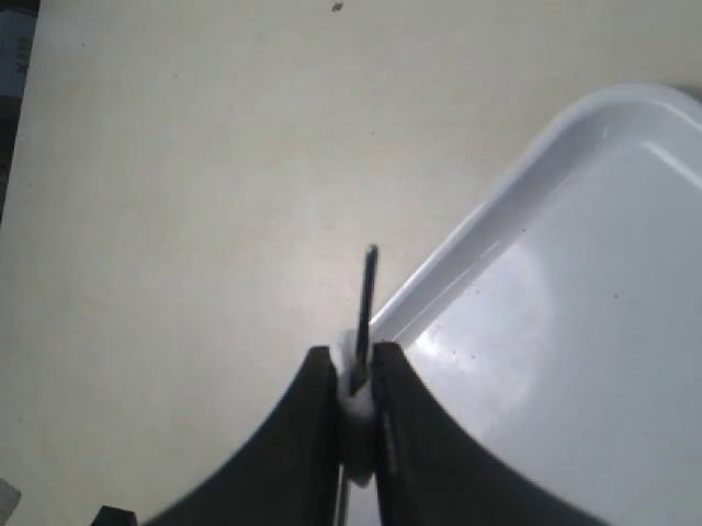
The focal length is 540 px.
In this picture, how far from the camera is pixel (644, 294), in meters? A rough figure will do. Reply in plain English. Along the camera's viewing axis, pixel (644, 294) is 0.18 meters out.
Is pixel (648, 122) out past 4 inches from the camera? yep
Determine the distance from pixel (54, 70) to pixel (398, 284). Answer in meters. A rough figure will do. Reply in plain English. Measured point to point, pixel (54, 70) and pixel (398, 284) are 0.60 meters apart.
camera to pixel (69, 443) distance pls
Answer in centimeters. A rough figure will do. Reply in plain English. The distance from the camera to pixel (69, 443) is 49 centimeters.
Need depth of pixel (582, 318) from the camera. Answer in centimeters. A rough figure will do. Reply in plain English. Pixel (582, 318) has a depth from the camera of 19 centimeters.
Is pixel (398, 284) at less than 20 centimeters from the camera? nope
